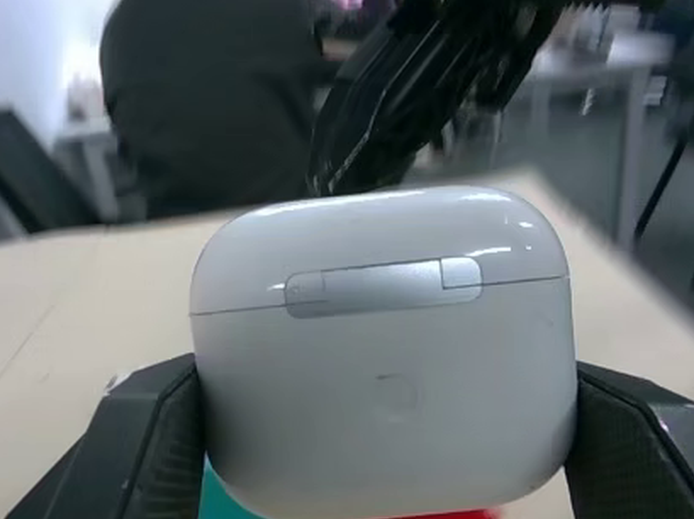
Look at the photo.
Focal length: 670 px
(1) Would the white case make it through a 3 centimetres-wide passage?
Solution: no
